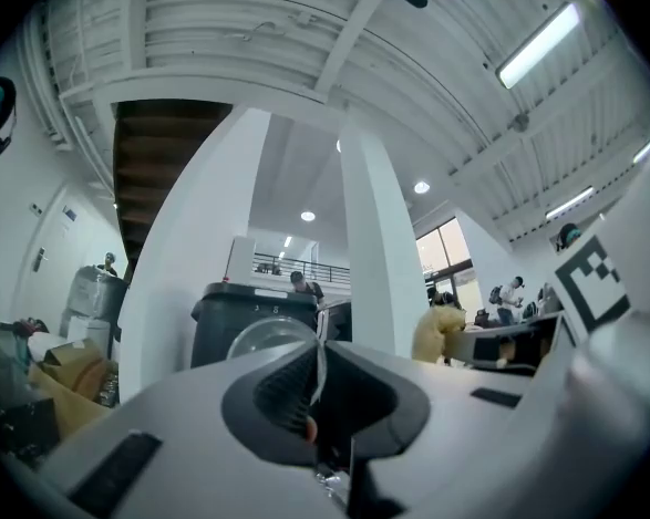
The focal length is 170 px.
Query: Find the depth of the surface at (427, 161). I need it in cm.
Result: 151.0
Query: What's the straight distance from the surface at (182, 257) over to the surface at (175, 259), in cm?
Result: 6.9
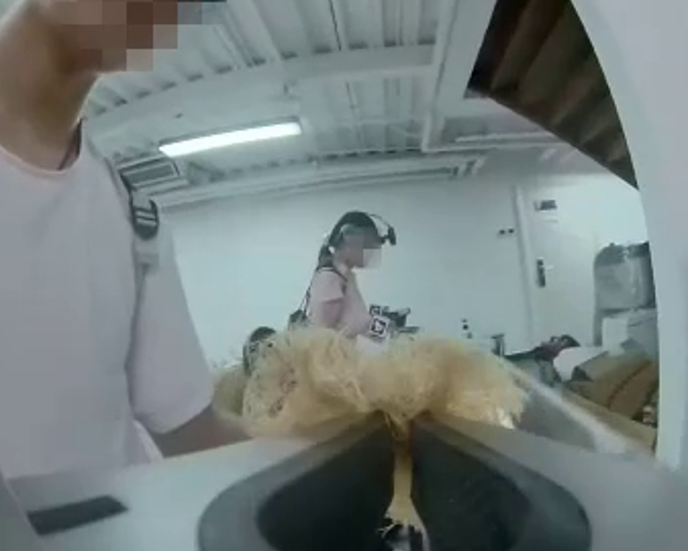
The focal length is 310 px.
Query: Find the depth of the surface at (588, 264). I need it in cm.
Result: 282.9
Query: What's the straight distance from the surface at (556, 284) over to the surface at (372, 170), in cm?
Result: 240.4
